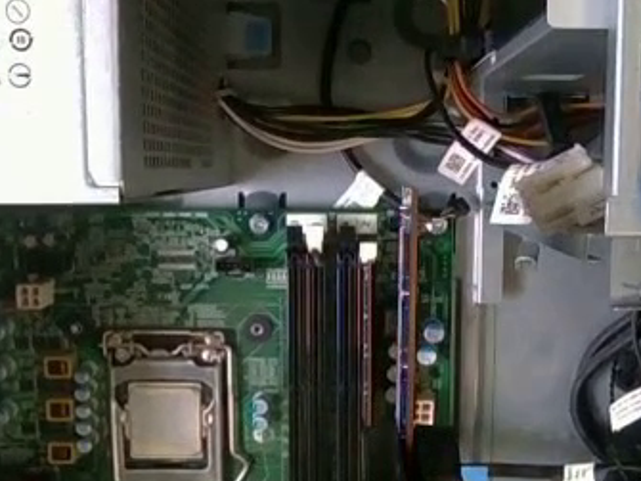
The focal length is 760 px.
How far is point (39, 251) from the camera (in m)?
0.310
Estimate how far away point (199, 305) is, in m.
0.313
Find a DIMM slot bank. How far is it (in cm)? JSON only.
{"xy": [349, 338], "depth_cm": 30.5}
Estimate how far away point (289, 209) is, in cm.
31.2
